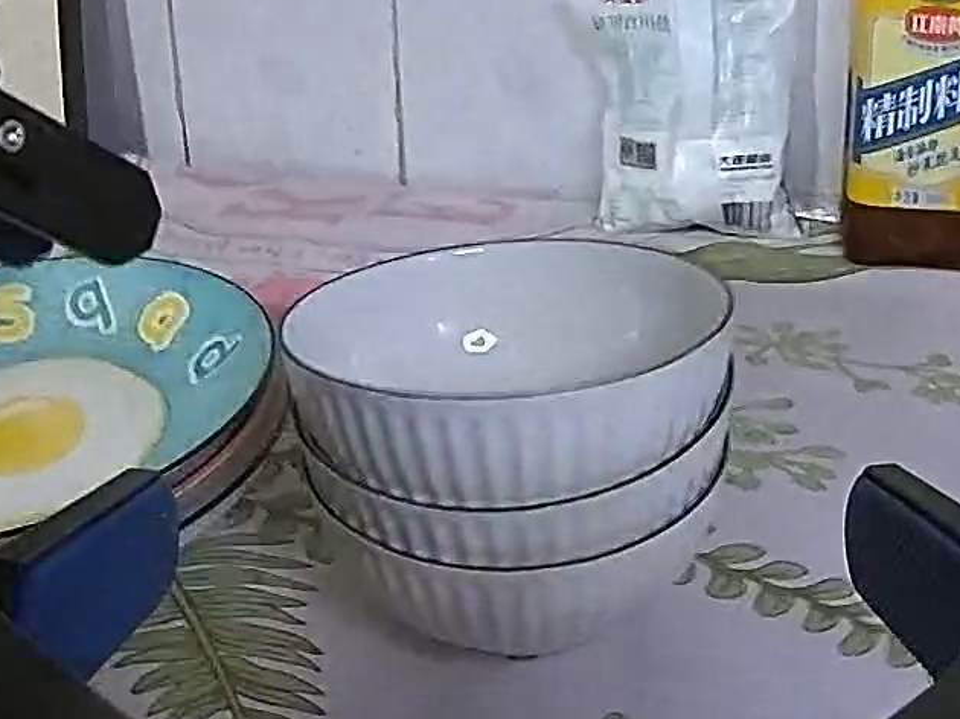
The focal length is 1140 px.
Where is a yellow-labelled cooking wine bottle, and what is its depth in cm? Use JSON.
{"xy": [927, 47], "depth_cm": 50.5}
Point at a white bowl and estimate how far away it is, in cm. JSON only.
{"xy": [470, 419], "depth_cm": 24.8}
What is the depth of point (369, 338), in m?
0.32
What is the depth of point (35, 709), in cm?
6.6
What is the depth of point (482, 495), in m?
0.26
